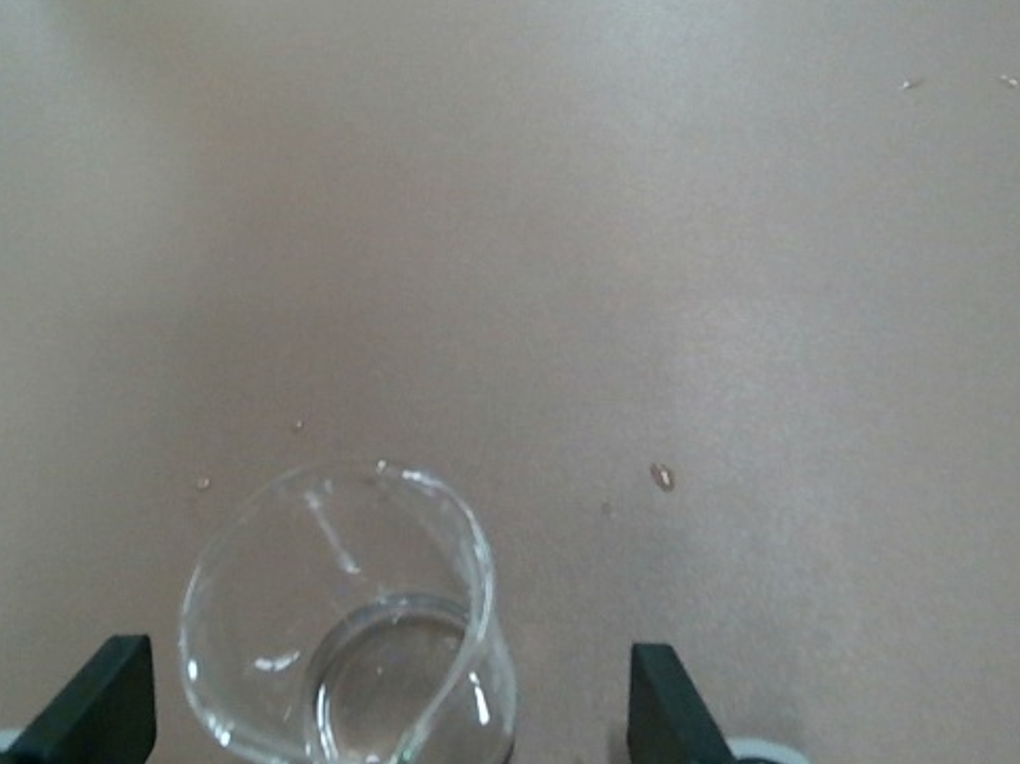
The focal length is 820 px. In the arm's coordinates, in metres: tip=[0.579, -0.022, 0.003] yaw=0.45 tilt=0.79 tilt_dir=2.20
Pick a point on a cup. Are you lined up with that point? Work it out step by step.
Cup: pixel (347, 644)
Going straight down, the gripper lands at: (409, 673)
Offset right in the picture ~ -0.014 m
Offset up in the picture ~ 0.007 m
Picture right, in the arm's axes = (cos(yaw), sin(yaw)) = (cos(0.45), sin(0.45)) = (0.900, 0.435)
Picture up, in the arm's axes = (-sin(yaw), cos(yaw)) = (-0.435, 0.900)
Move = offset right * picture right + offset up * picture up = -0.014 * (0.900, 0.435) + 0.007 * (-0.435, 0.900) = (-0.016, 0.000) m
New position = tip + move = (0.579, -0.022) + (-0.016, 0.000) = (0.563, -0.022) m
Distance to move = sqrt((-0.016)**2 + 0.000**2) = 0.016 m
Lined up (within 0.02 m)? 0.016 < 0.02, so yes
